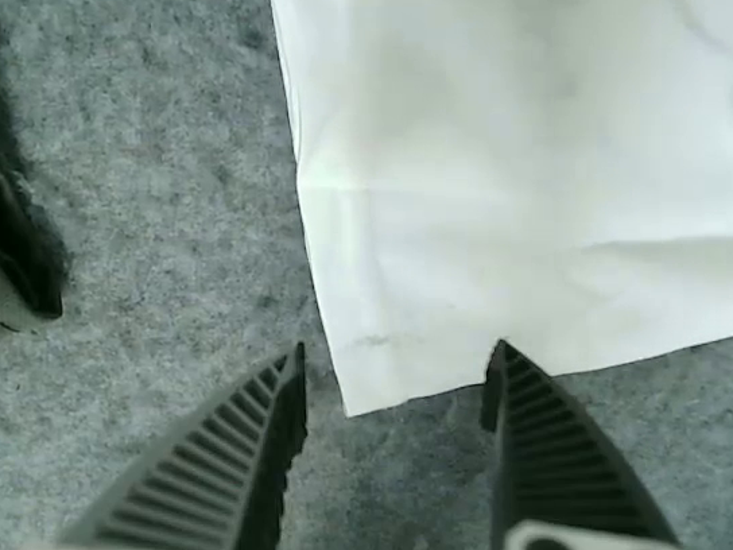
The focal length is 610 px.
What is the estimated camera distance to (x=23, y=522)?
220mm

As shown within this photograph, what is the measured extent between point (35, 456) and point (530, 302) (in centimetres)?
17.1

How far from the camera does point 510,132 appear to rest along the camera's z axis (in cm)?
16.0

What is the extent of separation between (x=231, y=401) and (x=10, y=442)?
13.7 cm

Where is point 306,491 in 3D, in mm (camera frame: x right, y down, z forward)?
(-21, 77, 219)

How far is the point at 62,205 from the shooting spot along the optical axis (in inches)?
6.49

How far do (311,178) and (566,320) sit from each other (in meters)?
0.090

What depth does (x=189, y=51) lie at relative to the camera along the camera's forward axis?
0.145 meters

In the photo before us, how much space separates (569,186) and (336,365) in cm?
8.6

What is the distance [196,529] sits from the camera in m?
0.081

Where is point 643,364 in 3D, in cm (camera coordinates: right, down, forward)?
(9.0, 2.9, 20.2)

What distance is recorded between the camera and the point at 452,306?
18.0 centimetres

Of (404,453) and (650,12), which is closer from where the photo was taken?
(650,12)

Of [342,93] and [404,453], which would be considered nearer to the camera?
[342,93]

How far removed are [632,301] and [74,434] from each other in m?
0.183

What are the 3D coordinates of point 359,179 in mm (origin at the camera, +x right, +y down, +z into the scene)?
(-2, -25, 160)

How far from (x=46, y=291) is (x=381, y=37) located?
0.371 ft

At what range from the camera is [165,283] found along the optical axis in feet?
0.588

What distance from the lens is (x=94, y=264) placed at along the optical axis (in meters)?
0.174

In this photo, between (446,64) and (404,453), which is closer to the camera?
(446,64)

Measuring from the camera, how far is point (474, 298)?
7.09 inches
